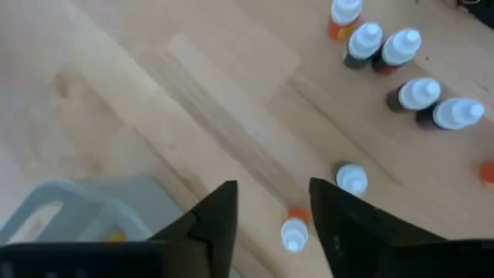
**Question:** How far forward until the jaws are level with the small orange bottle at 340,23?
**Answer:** Estimated 74 millimetres.

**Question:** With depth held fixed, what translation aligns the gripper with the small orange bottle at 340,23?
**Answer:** Approximately 47 millimetres right and 71 millimetres up.

